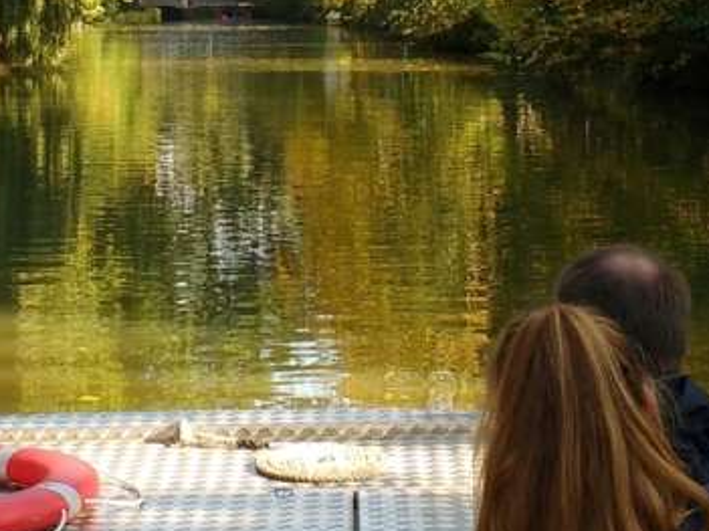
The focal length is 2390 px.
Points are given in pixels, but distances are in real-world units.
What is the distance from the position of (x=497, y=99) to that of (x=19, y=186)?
15573 millimetres

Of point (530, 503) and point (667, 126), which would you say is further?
point (667, 126)

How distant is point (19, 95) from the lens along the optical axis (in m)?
35.1

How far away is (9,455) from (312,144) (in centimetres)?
2019

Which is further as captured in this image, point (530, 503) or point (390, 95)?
point (390, 95)

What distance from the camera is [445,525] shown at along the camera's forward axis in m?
5.65

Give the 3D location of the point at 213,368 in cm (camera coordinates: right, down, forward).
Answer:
(-68, 50, 1161)

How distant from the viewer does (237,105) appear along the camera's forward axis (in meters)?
34.1

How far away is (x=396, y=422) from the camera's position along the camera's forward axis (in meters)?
6.98

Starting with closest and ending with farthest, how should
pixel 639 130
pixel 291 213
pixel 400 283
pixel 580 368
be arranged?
pixel 580 368, pixel 400 283, pixel 291 213, pixel 639 130

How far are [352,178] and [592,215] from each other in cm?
384

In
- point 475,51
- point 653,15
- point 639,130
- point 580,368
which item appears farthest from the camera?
point 475,51

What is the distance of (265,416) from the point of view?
280 inches

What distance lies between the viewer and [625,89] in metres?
38.5

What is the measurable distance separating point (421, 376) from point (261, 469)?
4981mm

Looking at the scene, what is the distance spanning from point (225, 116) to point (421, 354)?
20.0m

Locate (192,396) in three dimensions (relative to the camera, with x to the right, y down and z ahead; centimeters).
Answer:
(-73, 59, 1084)

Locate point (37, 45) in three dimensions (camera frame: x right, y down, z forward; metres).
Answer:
(-5.15, -3.58, 38.61)

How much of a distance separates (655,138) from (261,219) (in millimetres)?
9864

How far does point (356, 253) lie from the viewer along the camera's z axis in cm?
1615

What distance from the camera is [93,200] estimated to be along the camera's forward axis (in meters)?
19.6

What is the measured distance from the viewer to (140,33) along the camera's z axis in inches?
2920

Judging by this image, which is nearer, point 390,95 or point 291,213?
point 291,213
